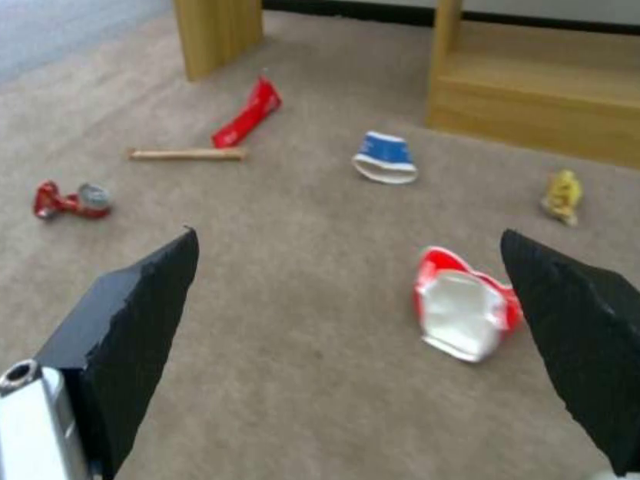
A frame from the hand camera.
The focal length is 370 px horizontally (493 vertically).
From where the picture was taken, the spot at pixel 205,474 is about 0.37 m away.
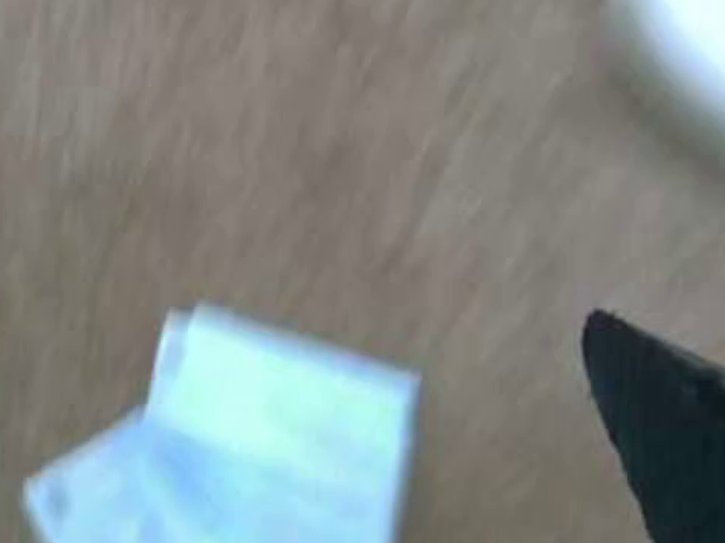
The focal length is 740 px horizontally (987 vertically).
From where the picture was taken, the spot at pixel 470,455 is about 0.25 m away.
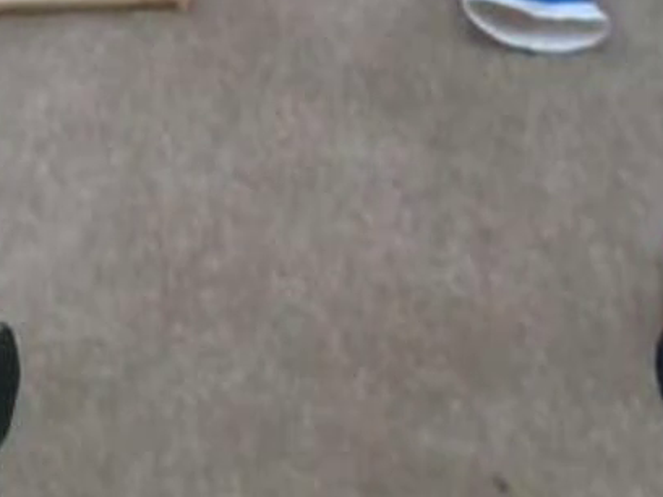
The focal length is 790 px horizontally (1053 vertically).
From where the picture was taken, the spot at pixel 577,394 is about 0.46 m away.
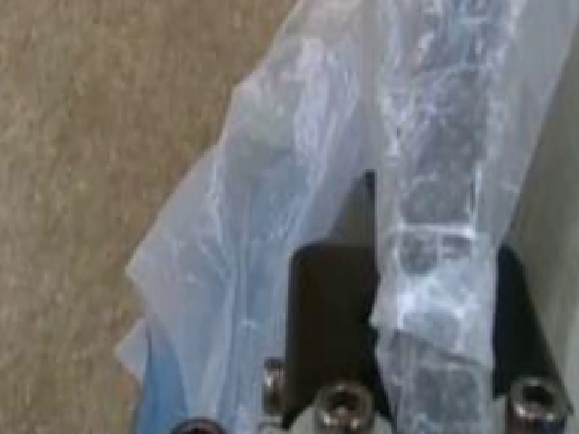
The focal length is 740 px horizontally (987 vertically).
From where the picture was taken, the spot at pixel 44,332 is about 0.36 m away.
